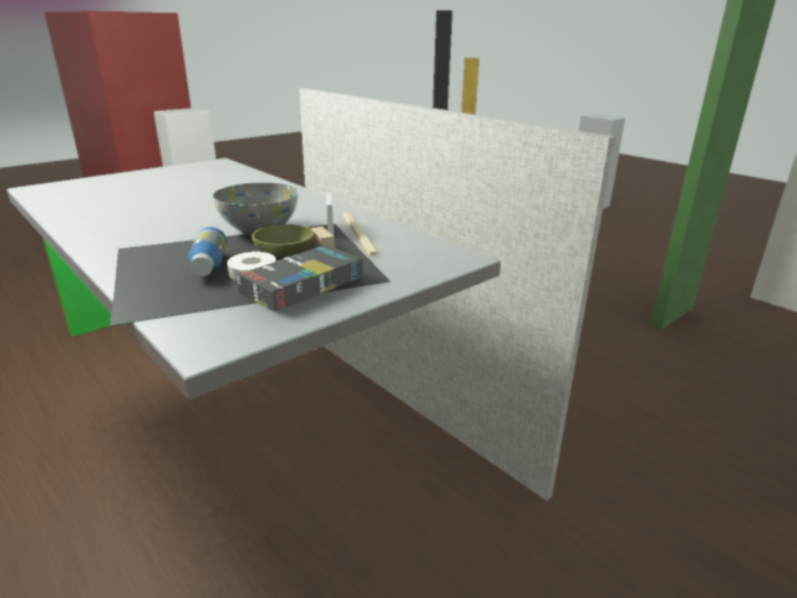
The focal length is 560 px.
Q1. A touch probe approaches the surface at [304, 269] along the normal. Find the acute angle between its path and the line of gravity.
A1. around 0 deg

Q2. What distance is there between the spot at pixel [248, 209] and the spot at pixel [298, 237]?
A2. around 9 cm

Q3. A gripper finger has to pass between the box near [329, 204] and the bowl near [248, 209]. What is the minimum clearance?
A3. around 5 cm

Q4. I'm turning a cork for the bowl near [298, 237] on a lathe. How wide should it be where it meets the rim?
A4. around 9 cm

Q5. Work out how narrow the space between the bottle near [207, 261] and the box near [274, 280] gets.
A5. around 6 cm

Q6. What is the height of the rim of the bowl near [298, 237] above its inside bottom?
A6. around 3 cm

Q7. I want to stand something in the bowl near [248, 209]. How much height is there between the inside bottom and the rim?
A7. around 7 cm

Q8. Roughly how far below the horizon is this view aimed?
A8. around 26 deg

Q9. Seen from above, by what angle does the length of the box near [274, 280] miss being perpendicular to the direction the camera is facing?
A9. around 47 deg

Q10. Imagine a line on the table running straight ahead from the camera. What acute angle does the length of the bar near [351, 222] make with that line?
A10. around 17 deg

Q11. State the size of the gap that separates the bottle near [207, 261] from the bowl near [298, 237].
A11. around 4 cm

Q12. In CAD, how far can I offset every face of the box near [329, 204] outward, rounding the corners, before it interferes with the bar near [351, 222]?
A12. around 3 cm

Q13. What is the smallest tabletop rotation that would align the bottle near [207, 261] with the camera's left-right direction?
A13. around 81 deg

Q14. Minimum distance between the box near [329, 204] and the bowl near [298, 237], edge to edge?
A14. around 5 cm

